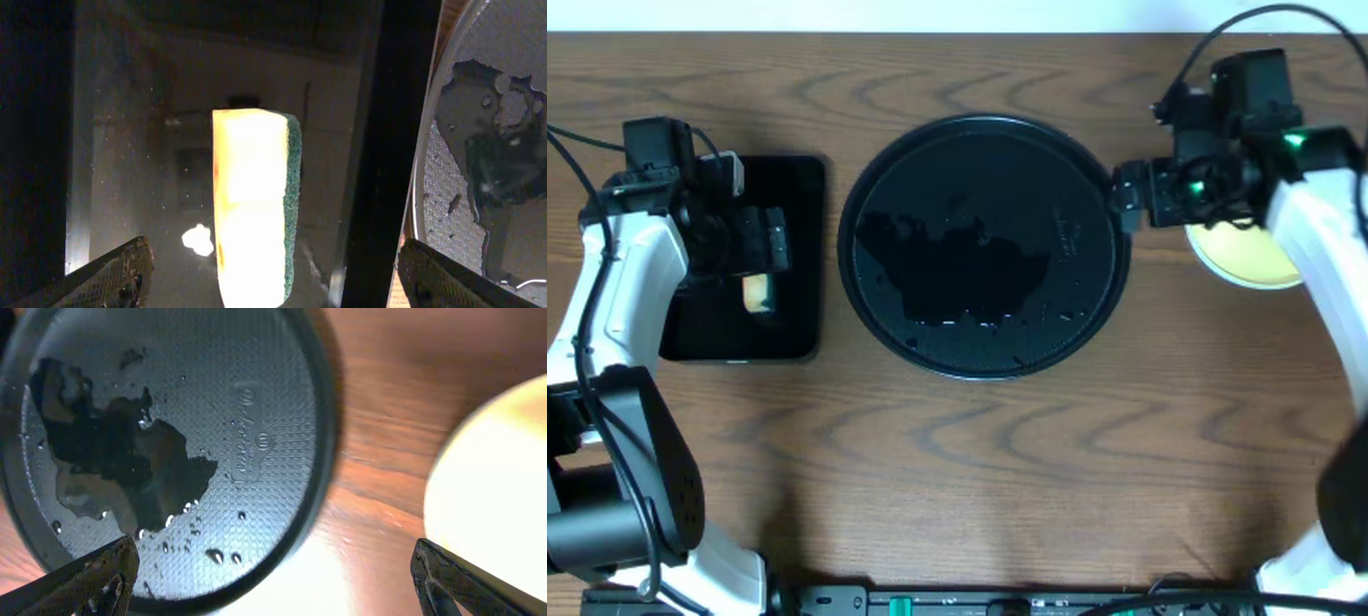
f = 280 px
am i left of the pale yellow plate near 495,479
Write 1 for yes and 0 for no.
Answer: 1
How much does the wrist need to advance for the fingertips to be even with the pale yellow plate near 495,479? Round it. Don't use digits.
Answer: ten centimetres
